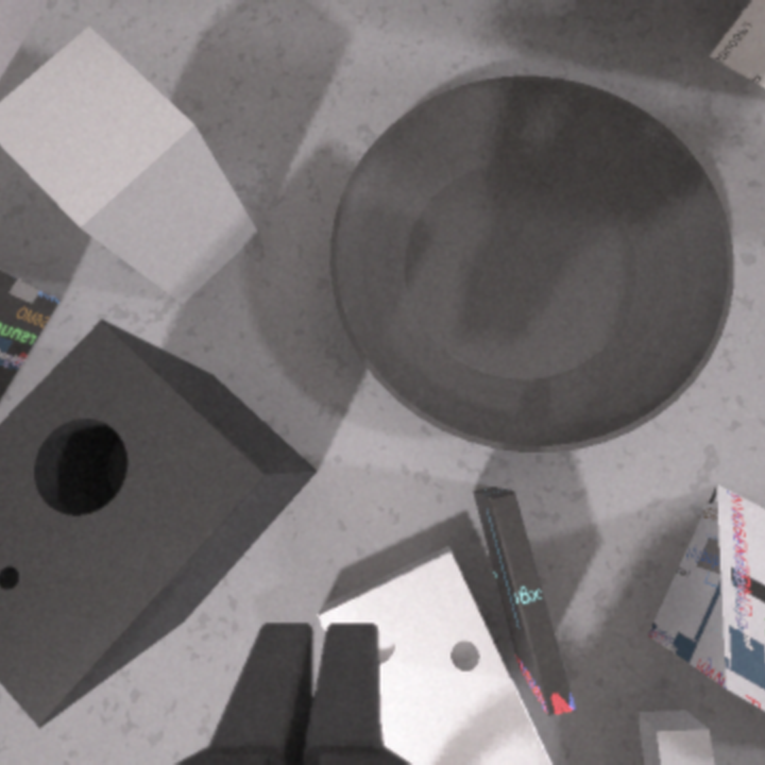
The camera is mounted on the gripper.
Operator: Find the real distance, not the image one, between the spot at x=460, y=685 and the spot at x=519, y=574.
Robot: 4.7 centimetres.
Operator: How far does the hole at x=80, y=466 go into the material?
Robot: 2.9 centimetres.
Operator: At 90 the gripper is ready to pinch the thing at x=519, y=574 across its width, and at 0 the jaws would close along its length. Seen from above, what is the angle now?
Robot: 77 degrees.
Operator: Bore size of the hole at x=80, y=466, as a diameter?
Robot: 2.2 centimetres.
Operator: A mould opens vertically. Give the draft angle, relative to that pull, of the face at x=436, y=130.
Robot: 61 degrees.
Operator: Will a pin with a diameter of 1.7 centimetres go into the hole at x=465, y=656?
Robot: No.
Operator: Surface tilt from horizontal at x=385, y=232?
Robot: 22 degrees.
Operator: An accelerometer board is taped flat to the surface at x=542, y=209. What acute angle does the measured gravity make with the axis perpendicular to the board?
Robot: 0 degrees.
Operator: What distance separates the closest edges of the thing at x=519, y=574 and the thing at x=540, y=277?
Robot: 1.2 centimetres.
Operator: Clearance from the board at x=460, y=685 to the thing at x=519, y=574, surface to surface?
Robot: 0.4 centimetres.
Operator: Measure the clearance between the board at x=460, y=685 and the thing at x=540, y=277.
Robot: 3.6 centimetres.
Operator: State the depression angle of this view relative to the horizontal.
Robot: 80 degrees.
